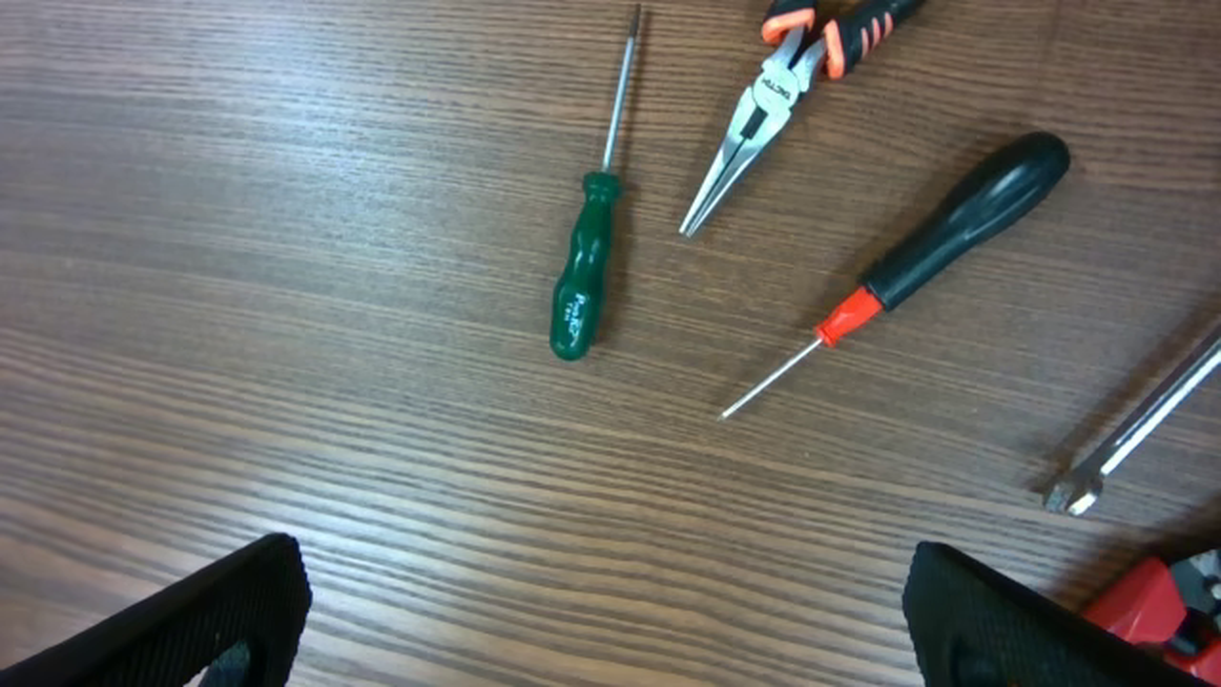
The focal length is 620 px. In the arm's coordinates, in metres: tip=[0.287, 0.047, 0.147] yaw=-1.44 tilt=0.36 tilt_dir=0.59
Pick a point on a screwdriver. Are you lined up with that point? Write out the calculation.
Screwdriver: at (1015, 178)
Spot straight below the gripper: (671, 386)
Error right in the image ≈ 0.114 m
Error up in the image ≈ 0.078 m
Image right, in the arm's axes = (cos(yaw), sin(yaw)) = (cos(-1.44), sin(-1.44)) = (0.130, -0.991)
Image up, in the arm's axes = (-sin(yaw), cos(yaw)) = (0.991, 0.130)
Move = error right × image right + error up × image up = 0.114 × (0.130, -0.991) + 0.078 × (0.991, 0.130) = (0.092, -0.103) m
Goal = tip + move = (0.287, 0.047) + (0.092, -0.103) = (0.379, -0.056) m
Length of the move = √(0.092² + (-0.103)²) = 0.138 m
Lined up (within 0.02 m)? 0.138 ≥ 0.02, so no
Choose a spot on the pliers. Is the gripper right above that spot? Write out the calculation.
Pliers: at (849, 37)
Spot straight below the gripper: (671, 386)
Error right in the image ≈ 0.061 m
Error up in the image ≈ 0.127 m
Image right, in the arm's axes = (cos(yaw), sin(yaw)) = (cos(-1.44), sin(-1.44)) = (0.130, -0.991)
Image up, in the arm's axes = (-sin(yaw), cos(yaw)) = (0.991, 0.130)
Move = error right × image right + error up × image up = 0.061 × (0.130, -0.991) + 0.127 × (0.991, 0.130) = (0.134, -0.044) m
Goal = tip + move = (0.287, 0.047) + (0.134, -0.044) = (0.421, 0.003) m
Length of the move = √(0.134² + (-0.044)²) = 0.141 m
Lined up (within 0.02 m)? 0.141 ≥ 0.02, so no
